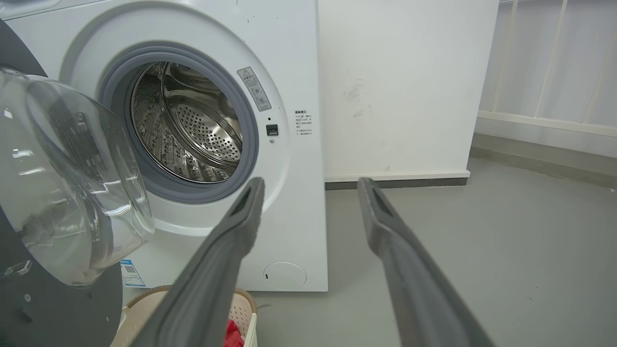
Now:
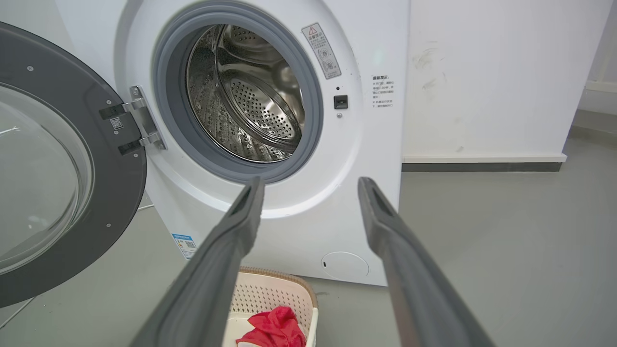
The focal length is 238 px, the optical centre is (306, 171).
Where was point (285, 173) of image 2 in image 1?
[225, 192]
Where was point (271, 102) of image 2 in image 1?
[217, 126]
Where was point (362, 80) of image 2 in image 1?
[287, 113]
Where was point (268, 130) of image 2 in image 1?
[214, 152]
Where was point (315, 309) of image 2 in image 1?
[254, 314]
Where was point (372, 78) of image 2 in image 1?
[294, 112]
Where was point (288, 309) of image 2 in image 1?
[231, 322]
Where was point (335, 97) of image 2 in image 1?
[267, 126]
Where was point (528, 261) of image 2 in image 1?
[440, 260]
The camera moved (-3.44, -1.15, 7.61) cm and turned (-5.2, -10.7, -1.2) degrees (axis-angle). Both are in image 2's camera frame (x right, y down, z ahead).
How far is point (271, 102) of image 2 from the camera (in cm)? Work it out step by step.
In image 1: (217, 126)
Lens distortion: small
Without the rotation = (217, 126) rotated by (5.2, 10.7, 1.2) degrees = (265, 105)
Disparity in x = 265 - 271 = -6 px, too small to triangulate
Depth by eye ≈ 82.0 cm
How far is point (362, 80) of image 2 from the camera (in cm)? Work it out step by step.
In image 1: (287, 113)
Lens distortion: small
Without the rotation = (287, 113) rotated by (5.2, 10.7, 1.2) degrees = (333, 89)
Disparity in x = 333 - 362 = -29 px
Pixels from centre = 333 - 306 = 27 px
Depth = (focal length * move right - pixels from centre * move ahead) / disparity = (238 * (-3.44) - 27 * 7.61) / (-29) = (-818.72 - 205.47) / (-29) = -1024.19 / (-29) = 35.3 cm
